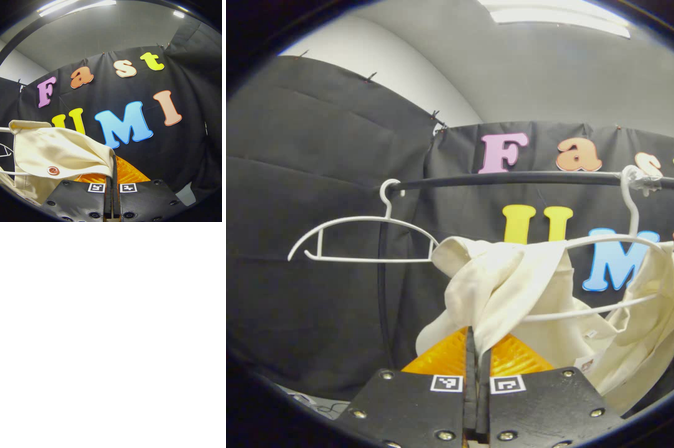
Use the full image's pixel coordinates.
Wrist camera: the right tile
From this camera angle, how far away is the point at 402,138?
1.079 metres

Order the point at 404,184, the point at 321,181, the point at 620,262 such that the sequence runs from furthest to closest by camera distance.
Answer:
1. the point at 321,181
2. the point at 620,262
3. the point at 404,184

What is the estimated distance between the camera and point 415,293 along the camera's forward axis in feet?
3.244

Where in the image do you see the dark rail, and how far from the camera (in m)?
[514, 180], 0.273 m

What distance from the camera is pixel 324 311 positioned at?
694 mm

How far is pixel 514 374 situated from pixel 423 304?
98.7 centimetres

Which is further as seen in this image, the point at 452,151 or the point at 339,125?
the point at 452,151

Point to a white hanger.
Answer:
(614, 240)

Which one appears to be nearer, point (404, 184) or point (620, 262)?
point (404, 184)

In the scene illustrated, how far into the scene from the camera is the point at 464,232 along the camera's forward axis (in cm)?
102.0

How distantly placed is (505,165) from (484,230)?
412 mm

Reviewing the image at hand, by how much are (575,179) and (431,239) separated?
385 millimetres

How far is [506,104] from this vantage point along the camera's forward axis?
7.023ft

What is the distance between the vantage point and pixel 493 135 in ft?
3.528

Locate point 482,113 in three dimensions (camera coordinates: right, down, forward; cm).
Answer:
(40.3, -181.8, 244.3)

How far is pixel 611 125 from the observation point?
714 mm

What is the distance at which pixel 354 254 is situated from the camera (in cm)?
85.5

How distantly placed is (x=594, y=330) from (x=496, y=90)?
2.753 meters

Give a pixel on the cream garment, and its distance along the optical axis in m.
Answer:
(514,292), 0.124 m

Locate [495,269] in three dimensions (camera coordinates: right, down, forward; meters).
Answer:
(0.032, 0.036, 0.134)
